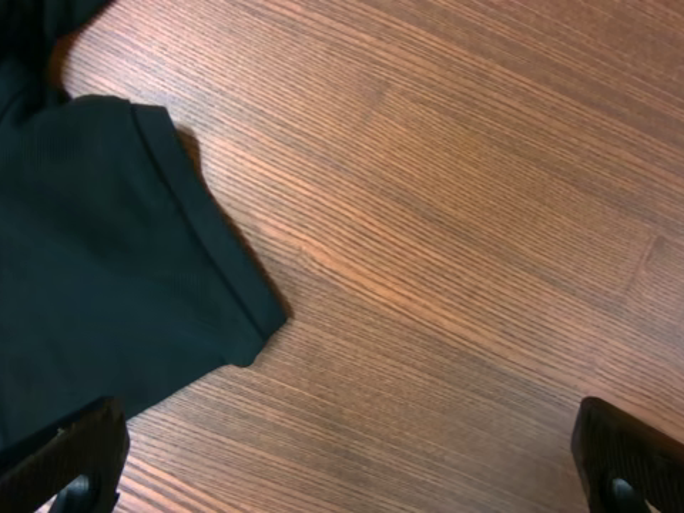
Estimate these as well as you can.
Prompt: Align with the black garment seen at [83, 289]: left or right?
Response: My answer: left.

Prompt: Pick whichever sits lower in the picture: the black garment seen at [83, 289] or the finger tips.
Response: The finger tips are lower in the picture.

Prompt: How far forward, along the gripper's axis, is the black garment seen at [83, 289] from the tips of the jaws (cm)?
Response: 11.3 cm in the pointing direction.

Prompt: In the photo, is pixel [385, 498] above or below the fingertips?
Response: In the photo, pixel [385, 498] is below the fingertips.

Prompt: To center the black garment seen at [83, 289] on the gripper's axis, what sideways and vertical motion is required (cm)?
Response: The gripper should go 12.4 cm left and 3.4 cm down.

